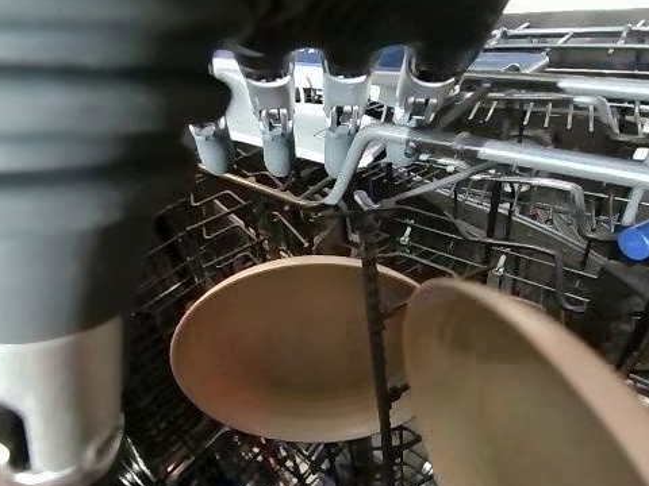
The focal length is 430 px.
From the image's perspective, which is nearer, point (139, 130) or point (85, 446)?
point (139, 130)

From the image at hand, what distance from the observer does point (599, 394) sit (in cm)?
10.0

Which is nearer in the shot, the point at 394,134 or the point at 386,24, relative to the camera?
the point at 386,24

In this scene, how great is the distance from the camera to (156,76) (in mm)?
54

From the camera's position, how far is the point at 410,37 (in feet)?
0.285

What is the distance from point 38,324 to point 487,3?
0.303 ft

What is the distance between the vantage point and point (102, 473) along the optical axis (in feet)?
0.296

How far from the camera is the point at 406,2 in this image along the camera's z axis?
0.251 ft

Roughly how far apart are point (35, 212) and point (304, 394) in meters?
0.351

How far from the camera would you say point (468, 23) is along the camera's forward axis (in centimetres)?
8.6

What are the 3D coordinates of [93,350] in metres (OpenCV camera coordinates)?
(-0.040, 0.019, 0.070)

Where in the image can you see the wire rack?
(506, 161)

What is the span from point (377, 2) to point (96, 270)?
0.063m

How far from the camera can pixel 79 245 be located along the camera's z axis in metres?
0.058

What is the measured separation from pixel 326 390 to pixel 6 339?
1.102 feet

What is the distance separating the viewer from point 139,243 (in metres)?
0.067

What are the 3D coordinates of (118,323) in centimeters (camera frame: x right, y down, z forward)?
(-3.7, 1.4, 7.2)

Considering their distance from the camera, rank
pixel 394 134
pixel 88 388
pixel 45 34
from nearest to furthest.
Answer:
pixel 45 34
pixel 88 388
pixel 394 134
